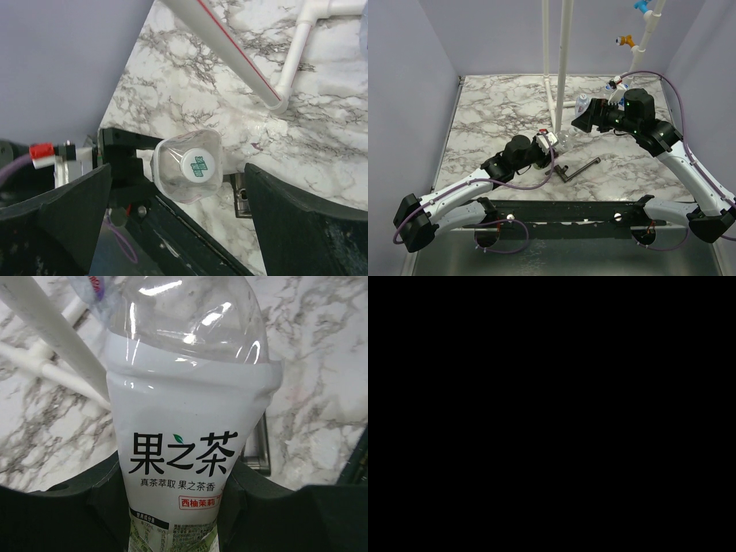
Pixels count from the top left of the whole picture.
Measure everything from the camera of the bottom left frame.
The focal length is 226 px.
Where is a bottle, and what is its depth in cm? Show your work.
Position in the image: (190, 408)
Edge pixels: (113, 421), (271, 399)
Size in pixels = sqrt((271 - 113)^2 + (421 - 399)^2) = 160 px
True size ≈ 5.9 cm
Depth = focal length * true size / size in pixels = 226 * 5.9 / 160 = 8.3 cm
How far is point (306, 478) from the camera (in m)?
0.287
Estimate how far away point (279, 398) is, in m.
0.326
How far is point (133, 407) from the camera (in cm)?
7.7
